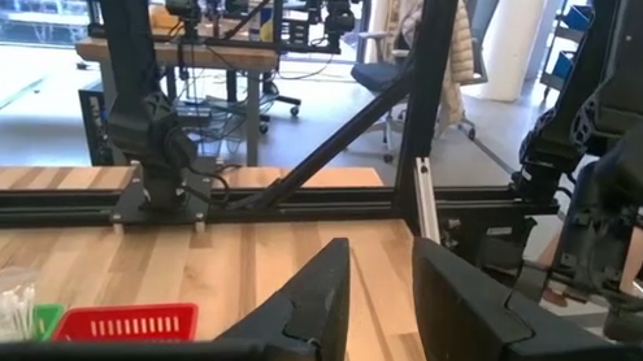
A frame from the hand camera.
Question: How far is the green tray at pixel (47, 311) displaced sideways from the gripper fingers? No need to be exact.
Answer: Just about 28cm left.

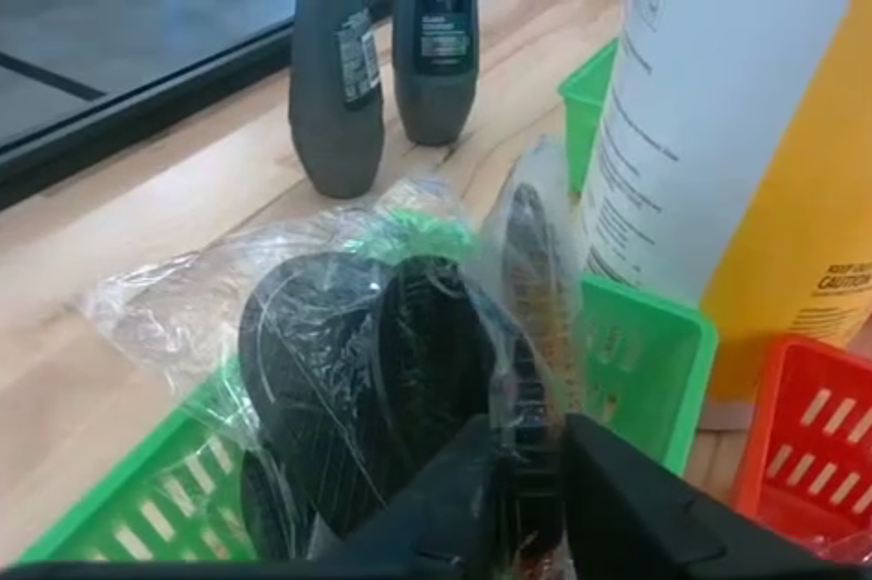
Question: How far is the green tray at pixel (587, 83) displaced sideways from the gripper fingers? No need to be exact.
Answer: Just about 4cm right.

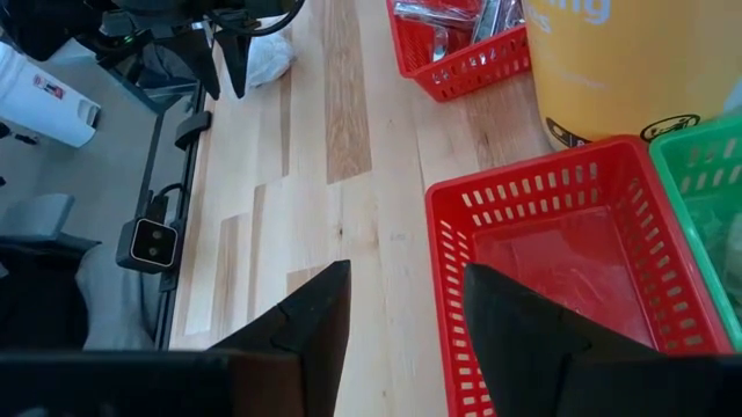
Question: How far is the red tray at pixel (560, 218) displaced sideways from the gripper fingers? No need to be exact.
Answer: Just about 11cm right.

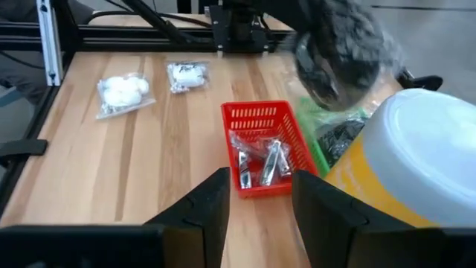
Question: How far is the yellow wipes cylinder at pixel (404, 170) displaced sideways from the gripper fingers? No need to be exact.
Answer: Just about 9cm right.

